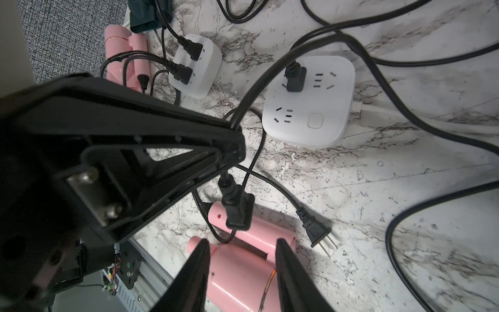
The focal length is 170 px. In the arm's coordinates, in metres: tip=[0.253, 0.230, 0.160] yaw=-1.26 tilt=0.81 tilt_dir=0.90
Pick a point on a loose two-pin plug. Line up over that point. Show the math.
Loose two-pin plug: at (314, 232)
Where the gripper would land: (301, 215)
Error right in the image ≈ 0.015 m
Error up in the image ≈ -0.016 m
Image right, in the arm's axes = (cos(yaw), sin(yaw)) = (cos(-1.26), sin(-1.26)) = (0.306, -0.952)
Image up, in the arm's axes = (-sin(yaw), cos(yaw)) = (0.952, 0.306)
Move = error right × image right + error up × image up = 0.015 × (0.306, -0.952) + (-0.016) × (0.952, 0.306) = (-0.011, -0.019) m
Target = tip + move = (0.253, 0.230) + (-0.011, -0.019) = (0.242, 0.211) m
Distance to move = √((-0.011)² + (-0.019)²) = 0.022 m
Already lined up (within 0.02 m)? 0.022 ≥ 0.02, so no
